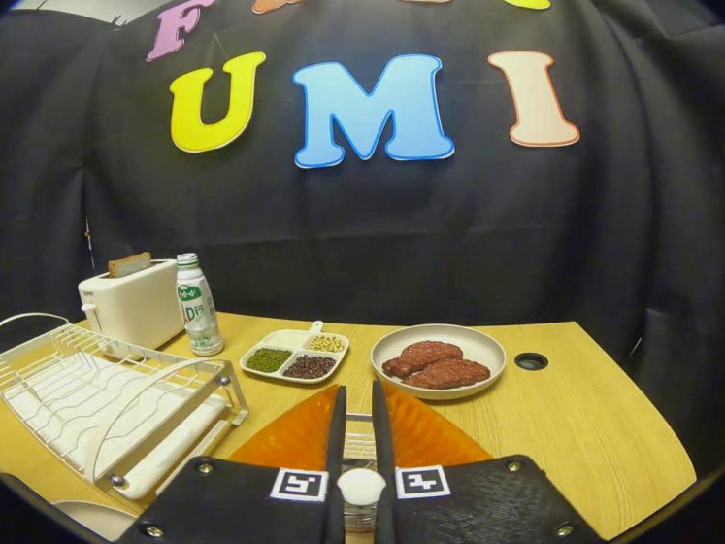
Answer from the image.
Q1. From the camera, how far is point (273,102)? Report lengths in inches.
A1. approx. 25 inches

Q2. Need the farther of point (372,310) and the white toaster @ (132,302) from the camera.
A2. point (372,310)

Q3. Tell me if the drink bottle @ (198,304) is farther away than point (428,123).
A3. no

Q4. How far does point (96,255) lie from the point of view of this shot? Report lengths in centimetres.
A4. approx. 78 centimetres

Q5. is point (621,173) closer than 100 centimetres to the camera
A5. yes

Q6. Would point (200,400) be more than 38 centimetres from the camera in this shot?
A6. no

